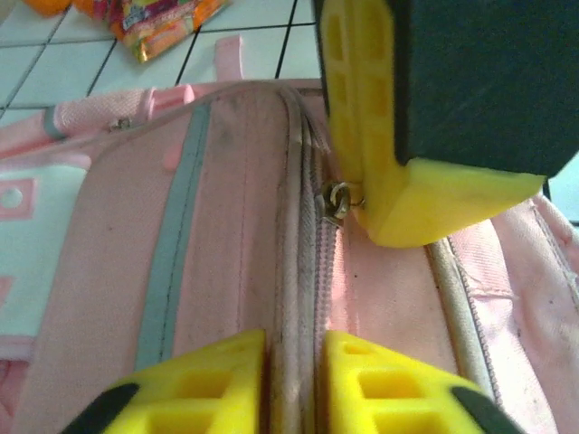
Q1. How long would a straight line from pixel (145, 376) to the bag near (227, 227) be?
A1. 6.9 cm.

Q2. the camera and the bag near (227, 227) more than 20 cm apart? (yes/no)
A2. No.

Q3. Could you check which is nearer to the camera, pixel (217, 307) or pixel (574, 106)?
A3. Pixel (574, 106).

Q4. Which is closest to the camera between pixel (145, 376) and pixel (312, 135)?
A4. Pixel (145, 376).

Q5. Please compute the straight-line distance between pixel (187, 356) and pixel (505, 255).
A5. 12.0 cm.

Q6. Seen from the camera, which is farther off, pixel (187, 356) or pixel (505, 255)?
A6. Pixel (505, 255).

